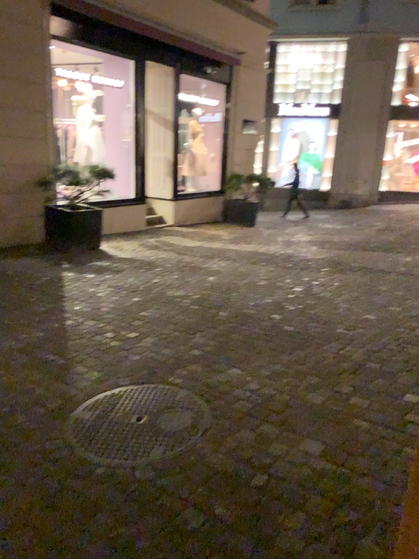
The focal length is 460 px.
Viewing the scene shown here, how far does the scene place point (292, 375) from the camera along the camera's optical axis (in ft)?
8.93

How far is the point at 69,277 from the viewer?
4.73 m

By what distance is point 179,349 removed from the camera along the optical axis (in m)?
3.08

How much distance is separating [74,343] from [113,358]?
397 millimetres

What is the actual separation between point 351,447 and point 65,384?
1.54m

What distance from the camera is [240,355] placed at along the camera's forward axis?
299cm

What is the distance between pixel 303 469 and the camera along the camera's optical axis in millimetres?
1871

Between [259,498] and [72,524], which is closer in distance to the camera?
[72,524]

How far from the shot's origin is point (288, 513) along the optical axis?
1.65m

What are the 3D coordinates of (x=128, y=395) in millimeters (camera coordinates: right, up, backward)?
(-427, -651, -2457)

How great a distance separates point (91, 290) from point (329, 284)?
237cm

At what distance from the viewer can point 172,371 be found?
275 cm

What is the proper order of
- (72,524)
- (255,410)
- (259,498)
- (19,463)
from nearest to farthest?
(72,524) < (259,498) < (19,463) < (255,410)

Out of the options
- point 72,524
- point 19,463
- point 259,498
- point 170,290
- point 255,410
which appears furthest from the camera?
point 170,290

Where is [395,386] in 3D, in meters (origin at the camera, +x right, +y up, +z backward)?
(1.06, -0.65, -2.63)

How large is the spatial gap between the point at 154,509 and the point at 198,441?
426 millimetres

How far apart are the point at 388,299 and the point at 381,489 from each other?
108 inches

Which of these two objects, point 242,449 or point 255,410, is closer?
point 242,449

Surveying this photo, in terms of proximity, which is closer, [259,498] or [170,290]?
[259,498]

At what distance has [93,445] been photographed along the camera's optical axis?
2043mm

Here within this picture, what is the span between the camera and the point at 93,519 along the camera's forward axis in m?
1.63

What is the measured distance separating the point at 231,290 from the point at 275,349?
4.52ft

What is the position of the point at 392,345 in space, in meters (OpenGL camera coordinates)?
(1.30, -0.50, -3.24)
